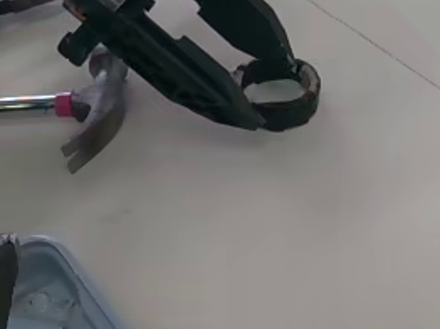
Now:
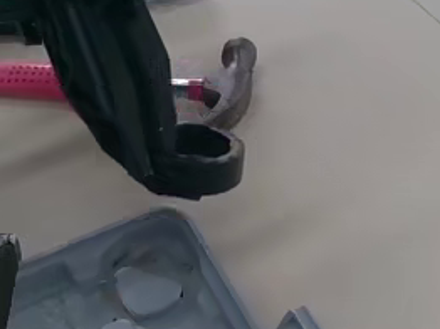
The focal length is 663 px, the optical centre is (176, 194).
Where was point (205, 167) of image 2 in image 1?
moved
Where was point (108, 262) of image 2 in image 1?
out of view
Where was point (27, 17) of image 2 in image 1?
moved
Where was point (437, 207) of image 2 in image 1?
[338, 198]
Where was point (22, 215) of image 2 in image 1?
out of view
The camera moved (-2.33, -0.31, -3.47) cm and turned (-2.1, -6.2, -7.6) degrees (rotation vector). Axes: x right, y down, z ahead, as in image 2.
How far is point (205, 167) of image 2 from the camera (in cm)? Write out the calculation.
In image 1: it moved, so can't triangulate
Depth by eye ≈ 21.4 cm
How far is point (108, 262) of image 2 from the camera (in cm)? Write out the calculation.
In image 1: out of view, so can't triangulate
Depth by eye ≈ 29.4 cm
